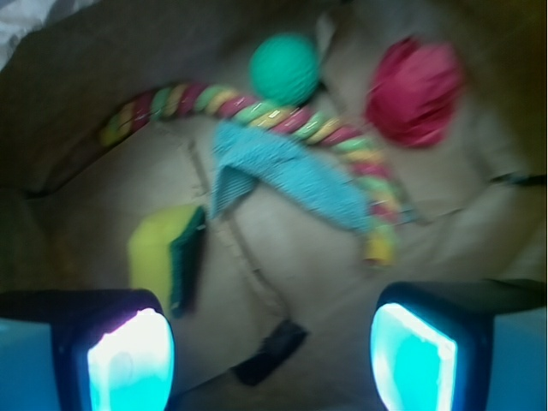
Find the depth of the green dimpled ball. (in inches) A rough figure will do.
About 6 inches
Could a parallel gripper set to 3.3 inches close around the green dimpled ball?
Yes
Range to the green sponge near (164, 246)? (in inches) A rough figure will do.
About 6 inches
